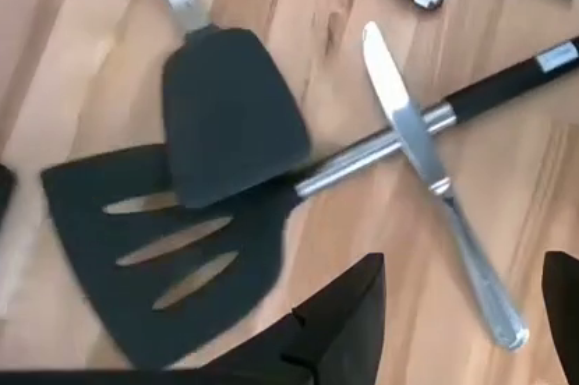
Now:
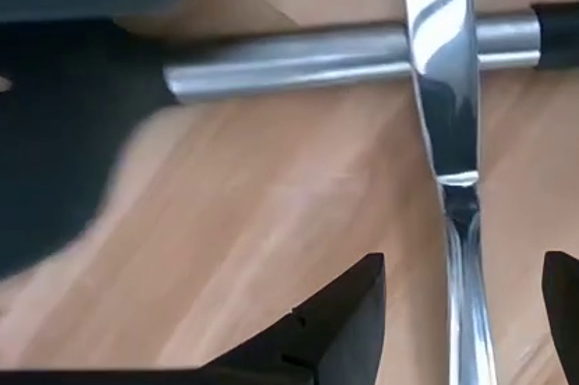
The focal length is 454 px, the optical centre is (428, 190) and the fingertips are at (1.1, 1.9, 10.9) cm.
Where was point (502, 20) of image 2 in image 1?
[433, 110]
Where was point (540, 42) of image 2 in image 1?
[454, 112]
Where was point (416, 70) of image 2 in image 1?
[402, 145]
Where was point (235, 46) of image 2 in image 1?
[322, 165]
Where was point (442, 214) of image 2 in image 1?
[441, 203]
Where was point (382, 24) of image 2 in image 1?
[382, 131]
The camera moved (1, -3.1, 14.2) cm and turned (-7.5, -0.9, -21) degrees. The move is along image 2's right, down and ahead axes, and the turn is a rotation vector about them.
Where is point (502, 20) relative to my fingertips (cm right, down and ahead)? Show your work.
Match in image 1: (433, 110)
Lens distortion: small
Corrected for the turn = (433, 110) rotated by (7.5, 0.9, 21) degrees = (481, 57)
Parallax in y = 57 − 20 = 37 px
Pixels from centre = 57 − 190 = -133 px
Depth = (focal length × move down − pixels from centre × move ahead) ÷ parallax = (454 × (-3.1) − (-133) × 14.2) ÷ 37 = (-1407.4 − (-1888.6)) ÷ 37 = 481.2 ÷ 37 = 13.0 cm
Right of the camera = (x − centre x) × depth ÷ focal length = (502 − 428) × 13.0 ÷ 454 = 2.1 cm
Down from the camera = (y − centre y) × depth ÷ focal length = (20 − 190) × 13.0 ÷ 454 = -4.9 cm
Offset = (right, down, depth) − fingertips = (2.1, -4.9, 13.0) − (1.1, 1.9, 10.9) = (1.0, -6.8, 2.1) cm
Between the fingers? no
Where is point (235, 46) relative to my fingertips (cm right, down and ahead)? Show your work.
Match in image 1: (322, 165)
Lens distortion: small
Corrected for the turn = (322, 165) rotated by (7.5, 0.9, 21) degrees = (354, 70)
Parallax in x = 354 − 235 = 119 px
Pixels from centre = 354 − 428 = -74 px
Depth = (focal length × move right − pixels from centre × move ahead) ÷ parallax = (454 × 1 − (-74) × 14.2) ÷ 119 = (454 − (-1050.8)) ÷ 119 = 1504.8 ÷ 119 = 12.6 cm
Right of the camera = (x − centre x) × depth ÷ focal length = (235 − 428) × 12.6 ÷ 454 = -5.4 cm
Down from the camera = (y − centre y) × depth ÷ focal length = (46 − 190) × 12.6 ÷ 454 = -4.0 cm
Offset = (right, down, depth) − fingertips = (-5.4, -4.0, 12.6) − (1.1, 1.9, 10.9) = (-6.5, -5.9, 1.7) cm
Between the fingers? no
